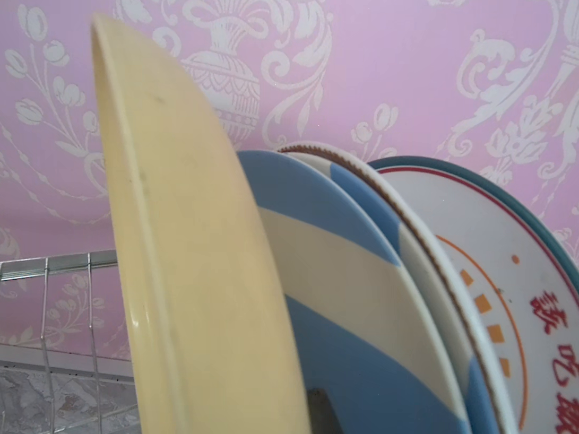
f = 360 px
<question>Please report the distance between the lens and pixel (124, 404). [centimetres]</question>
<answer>47.8 centimetres.</answer>
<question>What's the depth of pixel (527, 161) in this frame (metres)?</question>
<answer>0.353 metres.</answer>
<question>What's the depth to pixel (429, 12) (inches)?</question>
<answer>10.7 inches.</answer>
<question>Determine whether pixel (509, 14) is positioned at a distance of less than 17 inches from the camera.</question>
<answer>Yes.</answer>
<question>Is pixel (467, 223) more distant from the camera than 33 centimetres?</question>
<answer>No.</answer>
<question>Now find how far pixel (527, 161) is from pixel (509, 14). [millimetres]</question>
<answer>138 millimetres.</answer>
